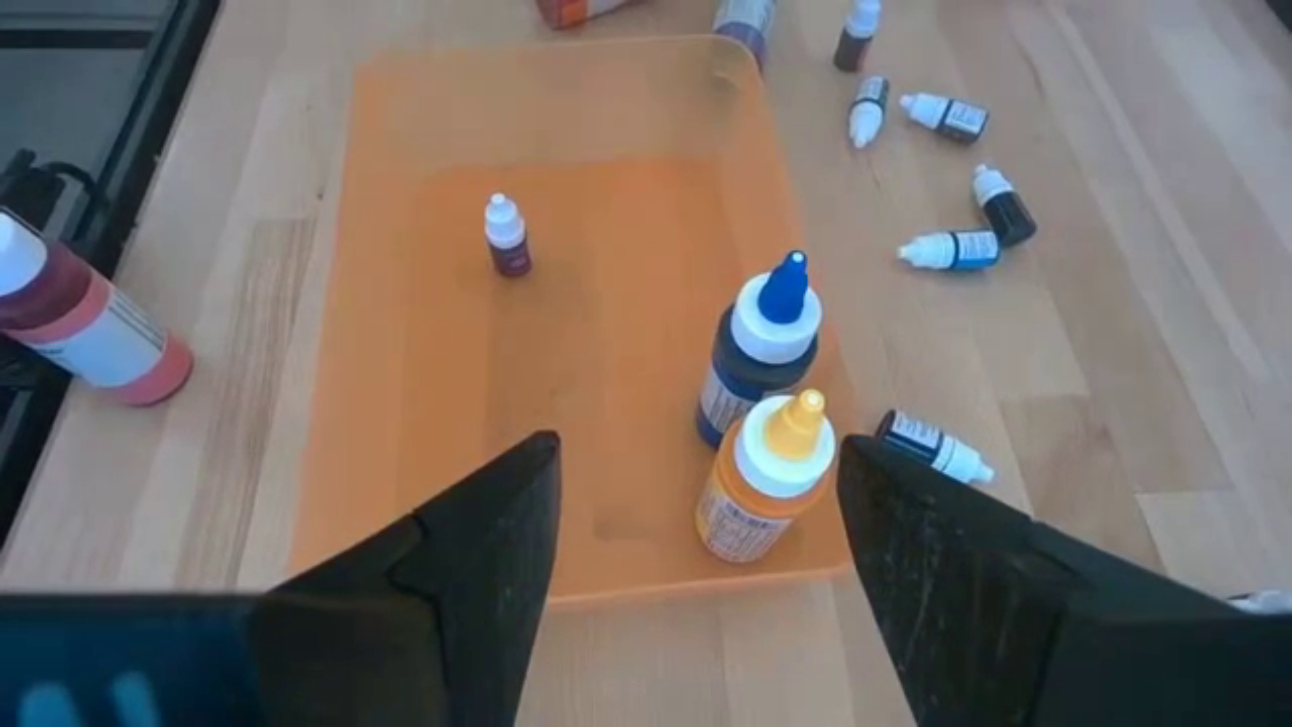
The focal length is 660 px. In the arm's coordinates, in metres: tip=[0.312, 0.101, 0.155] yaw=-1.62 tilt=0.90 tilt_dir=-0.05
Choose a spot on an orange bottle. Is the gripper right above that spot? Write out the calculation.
Orange bottle: at (770, 475)
Spot straight below the gripper: (674, 632)
Gap right in the image ≈ 0.024 m
Gap up in the image ≈ 0.027 m
Image right, in the arm's axes = (cos(yaw), sin(yaw)) = (cos(-1.62), sin(-1.62)) = (-0.049, -0.999)
Image up, in the arm's axes = (-sin(yaw), cos(yaw)) = (0.999, -0.049)
Move = gap right × image right + gap up × image up = 0.024 × (-0.049, -0.999) + 0.027 × (0.999, -0.049) = (0.026, -0.025) m
Goal = tip + move = (0.312, 0.101) + (0.026, -0.025) = (0.338, 0.076) m
Distance to move = √(0.026² + (-0.025)²) = 0.036 m
Lined up (within 0.02 m)? 0.036 ≥ 0.02, so no
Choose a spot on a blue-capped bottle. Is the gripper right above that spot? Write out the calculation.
Blue-capped bottle: at (764, 354)
Spot straight below the gripper: (674, 632)
Gap right in the image ≈ 0.027 m
Gap up in the image ≈ 0.070 m
Image right, in the arm's axes = (cos(yaw), sin(yaw)) = (cos(-1.62), sin(-1.62)) = (-0.049, -0.999)
Image up, in the arm's axes = (-sin(yaw), cos(yaw)) = (0.999, -0.049)
Move = gap right × image right + gap up × image up = 0.027 × (-0.049, -0.999) + 0.070 × (0.999, -0.049) = (0.069, -0.030) m
Goal = tip + move = (0.312, 0.101) + (0.069, -0.030) = (0.381, 0.071) m
Distance to move = √(0.069² + (-0.030)²) = 0.075 m
Lined up (within 0.02 m)? 0.075 ≥ 0.02, so no
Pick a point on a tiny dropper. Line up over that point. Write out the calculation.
Tiny dropper: at (503, 235)
Spot straight below the gripper: (674, 632)
Gap right in the image ≈ -0.076 m
Gap up in the image ≈ 0.160 m
Image right, in the arm's axes = (cos(yaw), sin(yaw)) = (cos(-1.62), sin(-1.62)) = (-0.049, -0.999)
Image up, in the arm's axes = (-sin(yaw), cos(yaw)) = (0.999, -0.049)
Move = gap right × image right + gap up × image up = -0.076 × (-0.049, -0.999) + 0.160 × (0.999, -0.049) = (0.164, 0.068) m
Goal = tip + move = (0.312, 0.101) + (0.164, 0.068) = (0.476, 0.169) m
Distance to move = √(0.164² + 0.068²) = 0.178 m
Lined up before the move (within 0.02 m)? 0.178 ≥ 0.02, so no
